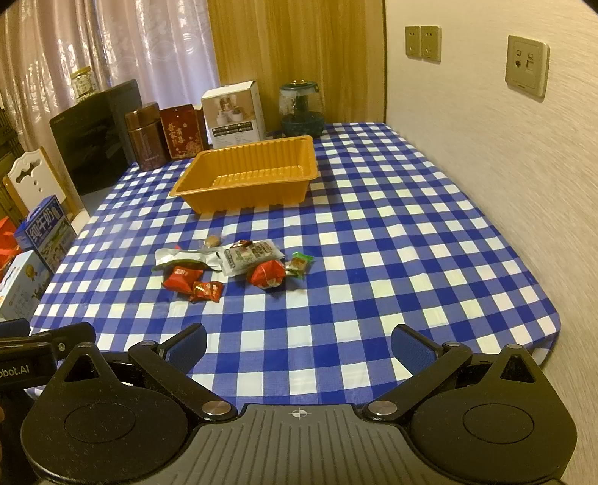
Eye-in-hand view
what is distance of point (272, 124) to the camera 84.2 centimeters
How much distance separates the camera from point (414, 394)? 6.0 centimeters
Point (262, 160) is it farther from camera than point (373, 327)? Yes
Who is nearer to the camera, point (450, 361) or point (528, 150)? Point (450, 361)
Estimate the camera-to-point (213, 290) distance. 36.9 centimeters
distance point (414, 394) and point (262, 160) 63.7 centimeters
